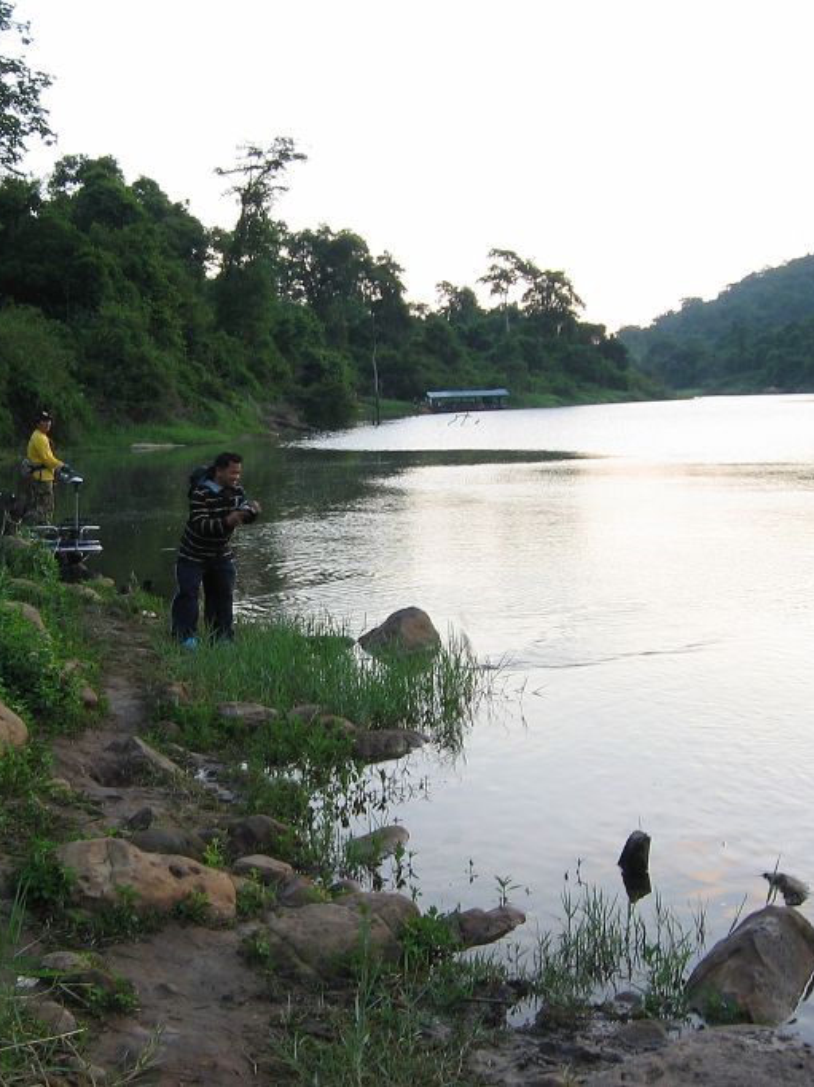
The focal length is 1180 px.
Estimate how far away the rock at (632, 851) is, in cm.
615.2
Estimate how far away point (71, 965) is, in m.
4.184
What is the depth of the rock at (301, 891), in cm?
533.2
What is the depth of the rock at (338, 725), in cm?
839.1
